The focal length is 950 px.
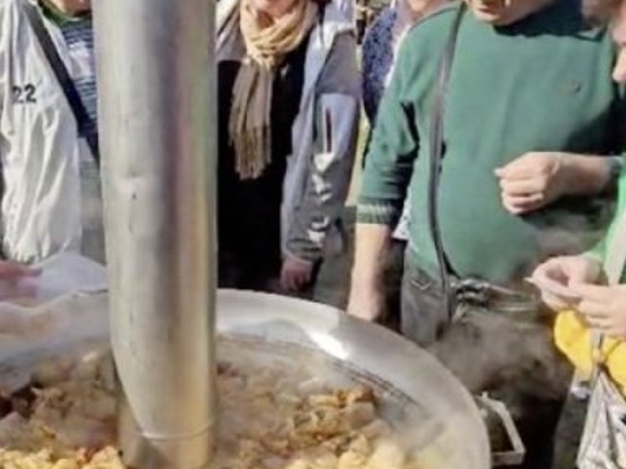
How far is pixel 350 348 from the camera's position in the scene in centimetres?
222

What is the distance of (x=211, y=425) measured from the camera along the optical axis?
174 centimetres

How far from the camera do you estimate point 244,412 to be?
2.04 m

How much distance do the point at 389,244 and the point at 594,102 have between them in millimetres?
876

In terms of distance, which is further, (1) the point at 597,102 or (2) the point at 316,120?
(2) the point at 316,120

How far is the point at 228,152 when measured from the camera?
345 cm

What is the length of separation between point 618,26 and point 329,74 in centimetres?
144

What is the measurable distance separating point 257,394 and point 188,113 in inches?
35.3

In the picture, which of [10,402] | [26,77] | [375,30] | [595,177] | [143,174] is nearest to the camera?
[143,174]

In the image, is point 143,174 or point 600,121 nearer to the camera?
point 143,174

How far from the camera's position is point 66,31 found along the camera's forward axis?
10.2 ft

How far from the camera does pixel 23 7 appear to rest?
3039 millimetres

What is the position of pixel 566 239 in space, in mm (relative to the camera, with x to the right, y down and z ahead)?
(681, 15, 2676)

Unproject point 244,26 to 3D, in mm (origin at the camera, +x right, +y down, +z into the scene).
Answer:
(-245, -728, 3351)

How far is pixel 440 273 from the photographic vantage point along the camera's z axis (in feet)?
9.11

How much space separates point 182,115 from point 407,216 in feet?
5.72

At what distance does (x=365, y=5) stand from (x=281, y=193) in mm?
17233

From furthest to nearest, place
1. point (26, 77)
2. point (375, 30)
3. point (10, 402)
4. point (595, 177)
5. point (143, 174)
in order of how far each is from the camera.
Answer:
point (375, 30) → point (26, 77) → point (595, 177) → point (10, 402) → point (143, 174)

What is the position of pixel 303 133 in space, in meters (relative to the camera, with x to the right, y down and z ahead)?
(-0.04, -0.35, 3.35)

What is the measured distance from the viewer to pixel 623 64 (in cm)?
203

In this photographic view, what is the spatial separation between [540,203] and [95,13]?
57.0 inches

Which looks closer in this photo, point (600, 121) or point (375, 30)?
point (600, 121)

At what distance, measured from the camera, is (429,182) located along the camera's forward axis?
9.08ft
